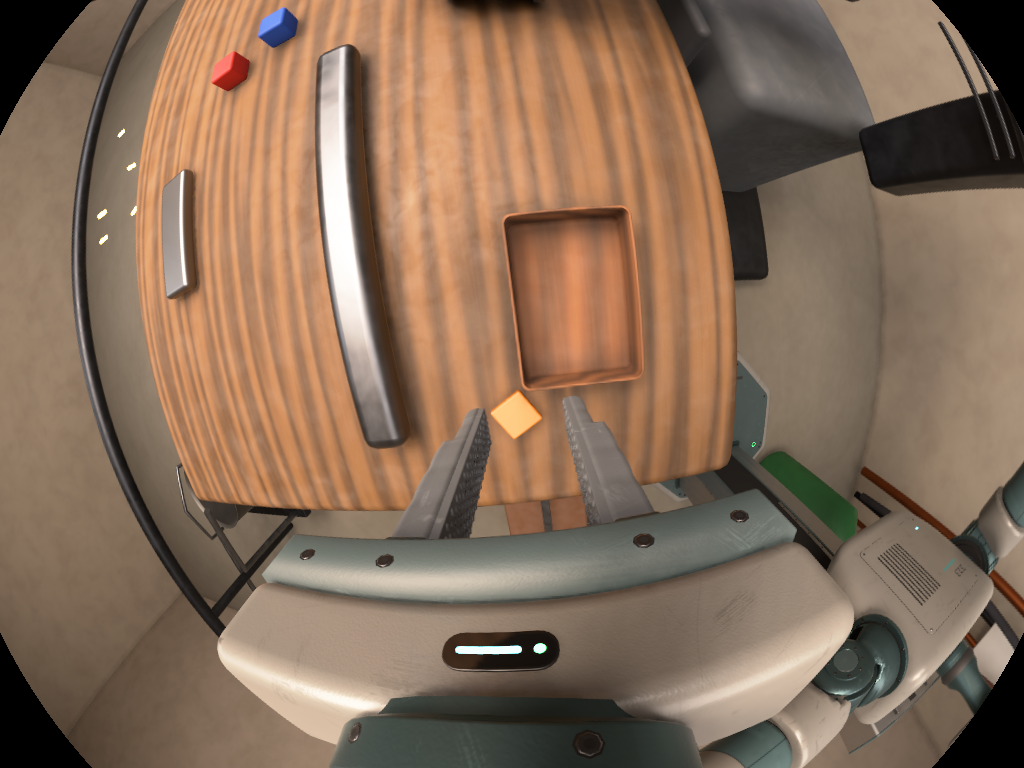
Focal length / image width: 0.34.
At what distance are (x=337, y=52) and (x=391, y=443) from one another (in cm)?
51.5

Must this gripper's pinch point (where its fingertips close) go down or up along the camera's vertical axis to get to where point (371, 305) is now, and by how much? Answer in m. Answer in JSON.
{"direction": "up", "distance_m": 0.108}

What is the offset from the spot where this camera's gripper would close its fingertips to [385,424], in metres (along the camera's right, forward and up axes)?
(-0.154, 0.167, -0.024)

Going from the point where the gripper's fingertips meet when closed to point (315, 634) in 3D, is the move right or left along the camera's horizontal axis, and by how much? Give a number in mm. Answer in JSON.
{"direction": "left", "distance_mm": 46}

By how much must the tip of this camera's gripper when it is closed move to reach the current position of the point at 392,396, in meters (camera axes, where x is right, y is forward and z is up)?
(-0.144, 0.166, 0.008)

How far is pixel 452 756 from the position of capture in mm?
21

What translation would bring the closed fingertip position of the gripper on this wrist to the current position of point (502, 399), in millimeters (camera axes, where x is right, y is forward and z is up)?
(-20, 200, 4)

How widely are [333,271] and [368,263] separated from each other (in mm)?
41

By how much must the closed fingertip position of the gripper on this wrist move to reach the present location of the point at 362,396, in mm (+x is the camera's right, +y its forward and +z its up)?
(-179, 159, 8)

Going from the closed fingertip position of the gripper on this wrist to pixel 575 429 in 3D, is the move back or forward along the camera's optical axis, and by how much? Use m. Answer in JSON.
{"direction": "back", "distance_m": 0.053}

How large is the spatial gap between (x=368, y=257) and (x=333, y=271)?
4.3 cm

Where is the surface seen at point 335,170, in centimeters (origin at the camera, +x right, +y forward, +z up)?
(-19.7, 29.6, 23.9)

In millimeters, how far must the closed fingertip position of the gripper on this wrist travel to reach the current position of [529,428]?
211

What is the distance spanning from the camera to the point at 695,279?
1.171 feet

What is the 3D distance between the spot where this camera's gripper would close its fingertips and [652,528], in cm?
14.2

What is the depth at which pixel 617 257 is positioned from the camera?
35.3cm

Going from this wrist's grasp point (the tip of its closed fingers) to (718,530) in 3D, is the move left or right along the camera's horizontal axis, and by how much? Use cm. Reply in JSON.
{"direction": "right", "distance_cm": 3.6}

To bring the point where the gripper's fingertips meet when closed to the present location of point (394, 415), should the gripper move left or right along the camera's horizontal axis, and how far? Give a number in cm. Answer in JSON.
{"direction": "left", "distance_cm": 14.3}

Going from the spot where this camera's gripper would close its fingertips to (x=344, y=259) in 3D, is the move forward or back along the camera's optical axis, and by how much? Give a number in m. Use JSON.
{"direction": "forward", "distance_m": 0.118}

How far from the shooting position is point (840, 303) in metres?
1.104
